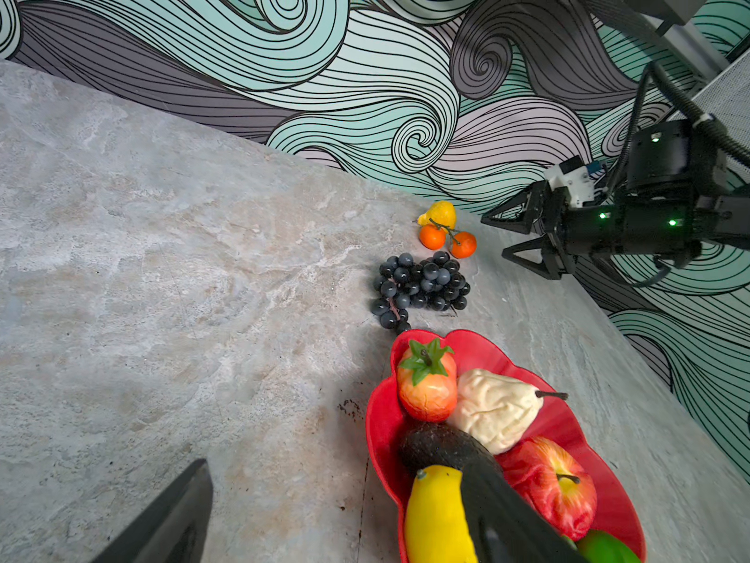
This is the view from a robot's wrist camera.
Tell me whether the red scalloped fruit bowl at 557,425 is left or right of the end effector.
The red scalloped fruit bowl is positioned to the gripper's right.
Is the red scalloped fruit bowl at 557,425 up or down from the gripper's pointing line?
In gripper coordinates, the vertical direction toward the red scalloped fruit bowl at 557,425 is down.
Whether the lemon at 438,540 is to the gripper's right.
yes
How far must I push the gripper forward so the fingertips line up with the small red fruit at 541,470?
The forward offset of the small red fruit at 541,470 from the gripper's fingertips along the gripper's pointing direction is 9.4cm.
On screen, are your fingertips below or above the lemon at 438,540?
The fingertips appear above the lemon at 438,540 in the image.
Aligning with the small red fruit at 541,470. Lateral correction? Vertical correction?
In the wrist camera view, aligning the jaws with the small red fruit at 541,470 takes a move of 15.6cm right and 13.8cm down.
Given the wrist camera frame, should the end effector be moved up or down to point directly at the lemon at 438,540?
To face the lemon at 438,540 head-on, the arm should shift in its camera frame down.
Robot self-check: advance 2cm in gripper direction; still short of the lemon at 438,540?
yes
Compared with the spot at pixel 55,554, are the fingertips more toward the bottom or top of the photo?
The fingertips are nearer the top of the photo than the spot at pixel 55,554.
